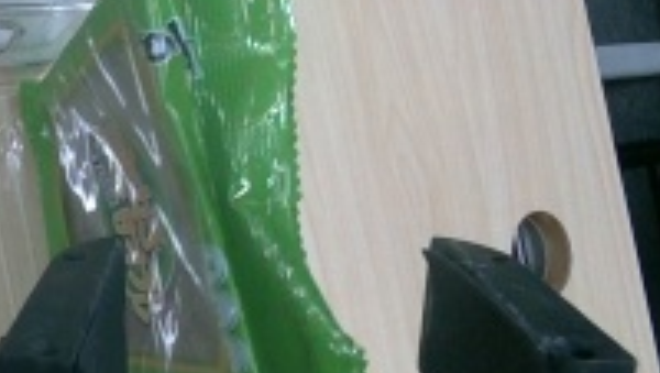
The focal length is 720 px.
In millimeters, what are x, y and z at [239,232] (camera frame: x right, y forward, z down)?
(-18, 144, 9)

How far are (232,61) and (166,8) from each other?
0.68 inches

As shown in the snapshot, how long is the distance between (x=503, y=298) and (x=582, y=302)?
0.370m

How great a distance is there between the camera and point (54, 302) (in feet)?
0.255

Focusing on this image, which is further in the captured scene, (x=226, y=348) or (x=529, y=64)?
(x=529, y=64)

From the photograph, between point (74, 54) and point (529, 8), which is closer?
point (74, 54)

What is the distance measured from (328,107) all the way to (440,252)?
0.815 feet

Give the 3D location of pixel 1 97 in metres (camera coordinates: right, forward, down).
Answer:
(-0.121, 0.254, -0.034)

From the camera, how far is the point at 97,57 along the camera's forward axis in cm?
17.6

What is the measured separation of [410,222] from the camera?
1.191 feet

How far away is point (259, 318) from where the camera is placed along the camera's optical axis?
143 mm

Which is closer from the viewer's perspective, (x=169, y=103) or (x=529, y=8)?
(x=169, y=103)

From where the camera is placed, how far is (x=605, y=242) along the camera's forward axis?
0.450m

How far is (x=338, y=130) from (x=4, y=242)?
162 millimetres

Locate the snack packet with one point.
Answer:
(206,183)

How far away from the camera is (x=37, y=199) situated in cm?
25.6

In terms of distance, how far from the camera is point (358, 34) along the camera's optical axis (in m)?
0.359

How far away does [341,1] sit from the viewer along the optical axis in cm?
35.6
